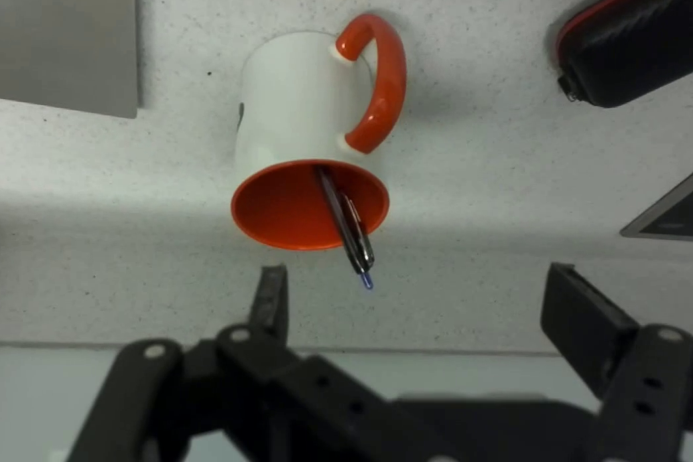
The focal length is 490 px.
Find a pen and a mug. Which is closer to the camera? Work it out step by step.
Pen: pixel (346, 228), depth ≈ 26.9 cm
Mug: pixel (291, 103), depth ≈ 24.1 cm
Comparison: 24.1 < 26.9
Closer to the camera: mug
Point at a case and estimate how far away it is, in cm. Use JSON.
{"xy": [642, 47], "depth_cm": 25.4}
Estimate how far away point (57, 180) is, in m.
0.38
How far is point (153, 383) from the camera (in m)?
0.10
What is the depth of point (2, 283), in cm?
41.2
